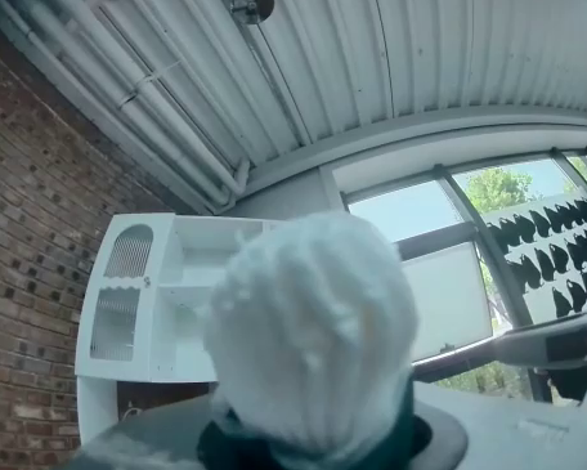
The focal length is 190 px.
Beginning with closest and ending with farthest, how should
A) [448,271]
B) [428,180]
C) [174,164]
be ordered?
[448,271], [174,164], [428,180]

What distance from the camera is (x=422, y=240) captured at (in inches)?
45.79

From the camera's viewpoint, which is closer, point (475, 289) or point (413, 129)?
point (475, 289)

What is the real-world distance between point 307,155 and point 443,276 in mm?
1409

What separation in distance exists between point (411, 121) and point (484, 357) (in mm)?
1754

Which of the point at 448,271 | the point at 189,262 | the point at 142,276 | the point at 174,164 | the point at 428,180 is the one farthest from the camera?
the point at 428,180

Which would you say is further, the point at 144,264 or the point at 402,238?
the point at 402,238

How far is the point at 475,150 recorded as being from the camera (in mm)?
1257

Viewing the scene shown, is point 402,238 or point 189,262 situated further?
point 402,238

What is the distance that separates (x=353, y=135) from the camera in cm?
147.7

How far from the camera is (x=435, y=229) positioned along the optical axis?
3.837ft

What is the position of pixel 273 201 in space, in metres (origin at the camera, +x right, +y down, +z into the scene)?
(-0.164, -0.275, 1.617)

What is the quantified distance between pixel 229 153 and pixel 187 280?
1.198m

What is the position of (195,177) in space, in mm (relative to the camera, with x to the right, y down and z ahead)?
(-701, -425, 1351)

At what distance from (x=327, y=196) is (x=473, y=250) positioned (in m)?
1.163

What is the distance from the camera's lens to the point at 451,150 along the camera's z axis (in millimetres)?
1302

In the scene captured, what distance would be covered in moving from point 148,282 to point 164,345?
0.235 m

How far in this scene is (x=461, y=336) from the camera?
931 millimetres

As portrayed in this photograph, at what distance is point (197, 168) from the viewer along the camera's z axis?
1347 millimetres

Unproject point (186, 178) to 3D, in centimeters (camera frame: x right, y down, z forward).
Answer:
(-79.8, -43.6, 139.6)

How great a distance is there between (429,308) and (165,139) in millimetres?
2081

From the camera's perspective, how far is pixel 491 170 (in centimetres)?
125.6

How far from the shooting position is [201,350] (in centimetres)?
70.9
